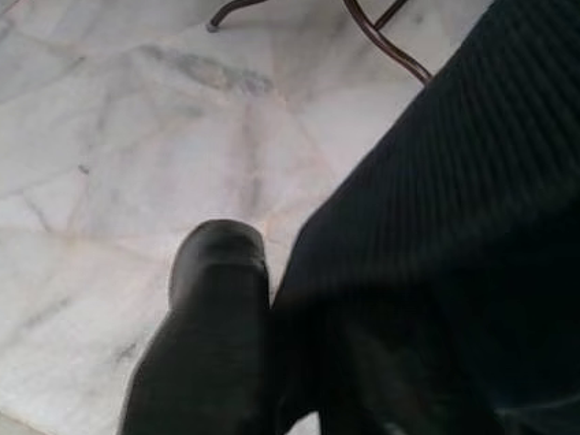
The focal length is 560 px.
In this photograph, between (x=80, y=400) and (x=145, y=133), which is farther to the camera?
(x=145, y=133)

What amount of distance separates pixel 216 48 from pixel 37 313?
25.83 inches

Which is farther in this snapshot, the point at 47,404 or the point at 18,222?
the point at 18,222

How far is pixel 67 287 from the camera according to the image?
88.2 centimetres

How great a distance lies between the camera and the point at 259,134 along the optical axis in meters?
1.023

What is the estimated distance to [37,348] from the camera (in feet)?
2.731

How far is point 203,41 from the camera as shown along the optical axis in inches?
46.95

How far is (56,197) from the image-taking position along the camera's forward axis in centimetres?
98.4

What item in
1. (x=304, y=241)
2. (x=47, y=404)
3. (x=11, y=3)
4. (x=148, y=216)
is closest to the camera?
(x=304, y=241)

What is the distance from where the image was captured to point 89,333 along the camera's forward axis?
2.750 ft

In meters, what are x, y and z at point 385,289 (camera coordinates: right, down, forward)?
(0.012, 0.009, 0.070)

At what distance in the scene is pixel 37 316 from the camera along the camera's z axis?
0.860 m

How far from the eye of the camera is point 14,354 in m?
0.831

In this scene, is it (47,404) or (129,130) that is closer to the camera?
(47,404)

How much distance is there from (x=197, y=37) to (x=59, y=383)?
0.772 m

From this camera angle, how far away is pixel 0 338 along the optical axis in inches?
33.31

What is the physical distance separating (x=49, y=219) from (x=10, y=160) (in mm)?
193

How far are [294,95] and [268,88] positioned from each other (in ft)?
0.192

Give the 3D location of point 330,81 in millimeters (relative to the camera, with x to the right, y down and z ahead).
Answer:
(78, -266, 1084)

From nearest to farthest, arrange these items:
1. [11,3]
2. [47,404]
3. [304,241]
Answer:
1. [304,241]
2. [47,404]
3. [11,3]

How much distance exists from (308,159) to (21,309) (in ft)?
1.780

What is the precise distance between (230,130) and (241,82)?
0.428ft

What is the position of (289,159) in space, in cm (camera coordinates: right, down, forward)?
(-0.2, -10.3, 98.1)
